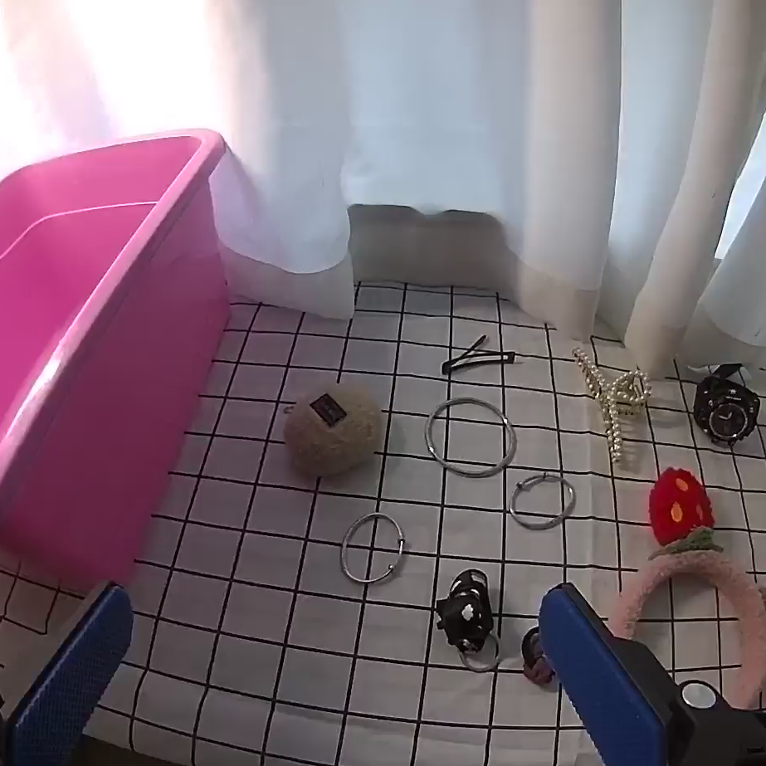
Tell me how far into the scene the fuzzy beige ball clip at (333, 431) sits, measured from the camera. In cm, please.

36.1 cm.

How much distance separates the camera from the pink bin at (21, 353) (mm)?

441 mm.

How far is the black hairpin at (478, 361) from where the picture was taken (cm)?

43.5 cm.

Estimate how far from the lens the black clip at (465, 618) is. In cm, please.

29.2 cm.

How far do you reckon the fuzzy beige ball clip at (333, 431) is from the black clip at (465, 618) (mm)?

157 mm.

